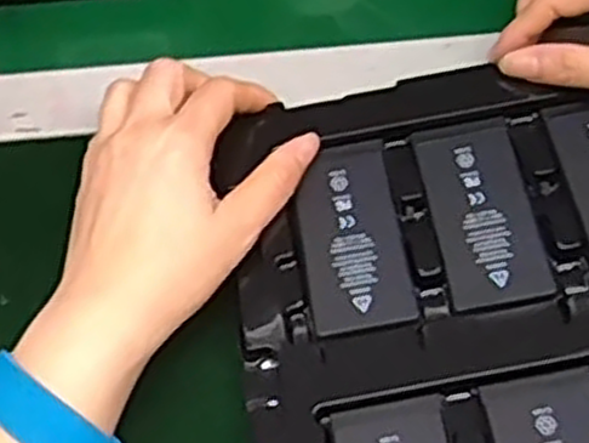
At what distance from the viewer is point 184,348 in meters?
0.38

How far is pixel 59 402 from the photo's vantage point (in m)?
0.33

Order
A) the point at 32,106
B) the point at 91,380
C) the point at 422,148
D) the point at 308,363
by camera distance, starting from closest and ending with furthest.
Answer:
the point at 91,380 < the point at 308,363 < the point at 422,148 < the point at 32,106

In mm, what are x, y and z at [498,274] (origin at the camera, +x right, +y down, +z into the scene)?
(84, 22, 385)

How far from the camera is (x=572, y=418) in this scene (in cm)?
35.4

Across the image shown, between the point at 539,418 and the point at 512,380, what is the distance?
18 mm

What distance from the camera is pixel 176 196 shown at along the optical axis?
1.215ft

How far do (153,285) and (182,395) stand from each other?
0.157 ft

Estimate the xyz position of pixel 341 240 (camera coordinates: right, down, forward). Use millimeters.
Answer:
(20, 8, 399)

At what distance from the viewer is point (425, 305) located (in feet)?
1.25

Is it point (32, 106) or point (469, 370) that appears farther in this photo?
point (32, 106)

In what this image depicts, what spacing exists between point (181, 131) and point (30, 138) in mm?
104

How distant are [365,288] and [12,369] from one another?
0.14 metres

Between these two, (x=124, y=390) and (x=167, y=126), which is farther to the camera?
(x=167, y=126)

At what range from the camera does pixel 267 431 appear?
0.36 m

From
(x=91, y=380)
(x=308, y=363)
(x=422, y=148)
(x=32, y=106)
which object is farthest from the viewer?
(x=32, y=106)

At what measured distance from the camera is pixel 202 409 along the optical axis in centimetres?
37.2

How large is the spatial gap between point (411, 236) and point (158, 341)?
115 millimetres

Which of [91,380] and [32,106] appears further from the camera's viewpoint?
[32,106]

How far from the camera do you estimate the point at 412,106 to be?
1.391ft

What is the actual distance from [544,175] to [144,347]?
0.18 m

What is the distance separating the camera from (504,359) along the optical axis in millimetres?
370

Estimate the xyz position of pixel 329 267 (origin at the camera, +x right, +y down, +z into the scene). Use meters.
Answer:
(0.015, 0.019, 0.394)
